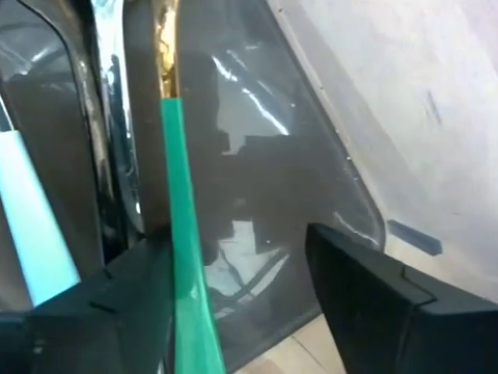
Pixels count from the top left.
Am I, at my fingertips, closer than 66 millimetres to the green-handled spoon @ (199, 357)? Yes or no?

Yes.

